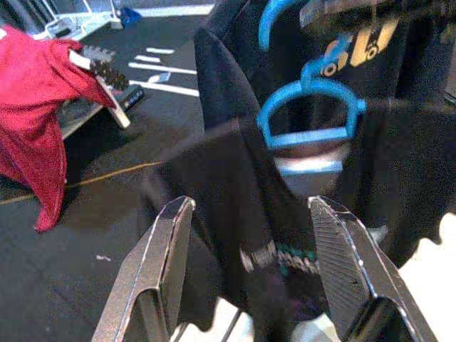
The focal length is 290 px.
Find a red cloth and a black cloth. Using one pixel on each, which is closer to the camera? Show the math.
Red cloth: at (38, 76), depth ≈ 114.7 cm
Black cloth: at (252, 256), depth ≈ 35.9 cm
Compare the depths: 35.9 < 114.7
Closer to the camera: black cloth
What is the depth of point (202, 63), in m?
0.33
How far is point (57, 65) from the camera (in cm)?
116.7
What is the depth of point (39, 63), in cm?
118.3
